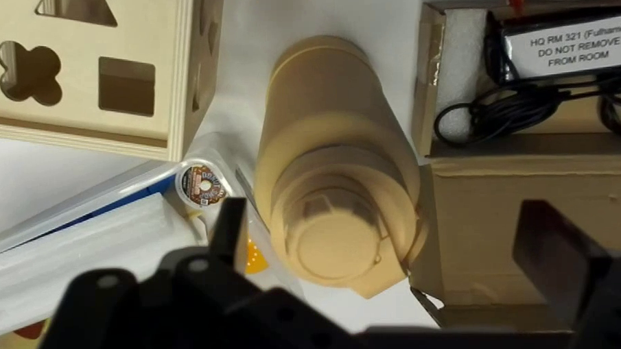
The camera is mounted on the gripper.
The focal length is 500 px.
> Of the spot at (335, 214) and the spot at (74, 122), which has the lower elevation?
The spot at (74, 122).
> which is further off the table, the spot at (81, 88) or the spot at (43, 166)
The spot at (81, 88).
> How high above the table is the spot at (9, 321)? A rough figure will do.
Roughly 9 centimeters.
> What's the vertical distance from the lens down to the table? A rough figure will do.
Roughly 44 centimeters.
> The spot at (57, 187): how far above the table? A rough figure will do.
Roughly 0 centimeters.
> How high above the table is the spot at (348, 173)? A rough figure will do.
Roughly 23 centimeters.
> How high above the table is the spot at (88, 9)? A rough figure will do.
Roughly 13 centimeters.
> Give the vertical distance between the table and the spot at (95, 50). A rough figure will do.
Roughly 13 centimeters.
